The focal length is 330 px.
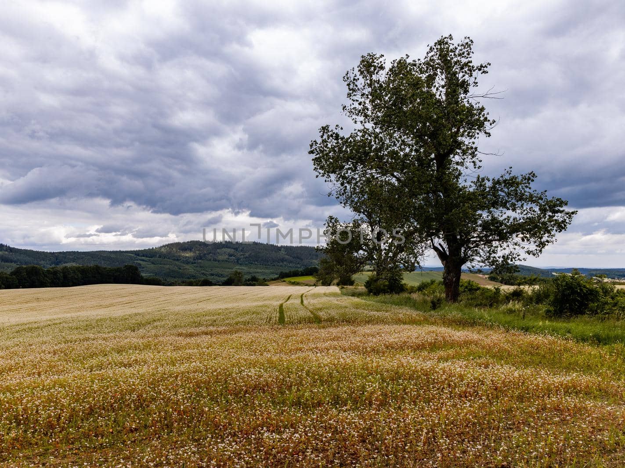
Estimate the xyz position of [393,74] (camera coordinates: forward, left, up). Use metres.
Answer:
(24.37, -5.91, 11.67)

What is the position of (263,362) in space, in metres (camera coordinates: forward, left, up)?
(9.97, 1.48, -3.87)

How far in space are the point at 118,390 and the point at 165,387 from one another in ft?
3.53

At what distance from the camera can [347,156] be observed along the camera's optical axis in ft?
80.7

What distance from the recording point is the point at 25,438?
6033mm

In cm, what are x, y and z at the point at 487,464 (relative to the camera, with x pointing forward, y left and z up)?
(513, -266, -351)

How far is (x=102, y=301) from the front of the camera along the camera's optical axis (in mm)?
46172

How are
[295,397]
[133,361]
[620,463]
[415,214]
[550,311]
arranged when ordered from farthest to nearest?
[415,214], [550,311], [133,361], [295,397], [620,463]

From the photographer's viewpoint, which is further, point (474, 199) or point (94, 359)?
point (474, 199)

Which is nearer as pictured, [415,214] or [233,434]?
[233,434]

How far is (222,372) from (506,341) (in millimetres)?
10746

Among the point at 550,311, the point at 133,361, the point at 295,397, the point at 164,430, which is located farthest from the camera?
the point at 550,311

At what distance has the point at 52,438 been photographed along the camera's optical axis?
19.8 ft

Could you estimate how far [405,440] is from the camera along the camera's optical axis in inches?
227

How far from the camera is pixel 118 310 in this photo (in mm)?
33172

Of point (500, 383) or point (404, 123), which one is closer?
point (500, 383)

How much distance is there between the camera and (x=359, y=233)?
2464 centimetres

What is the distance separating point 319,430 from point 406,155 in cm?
2107

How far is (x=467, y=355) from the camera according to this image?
11288 millimetres

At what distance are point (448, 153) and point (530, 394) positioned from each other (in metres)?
20.2

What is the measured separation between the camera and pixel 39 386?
8351mm

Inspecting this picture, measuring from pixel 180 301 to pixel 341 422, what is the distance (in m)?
41.1

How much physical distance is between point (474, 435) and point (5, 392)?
10705 mm
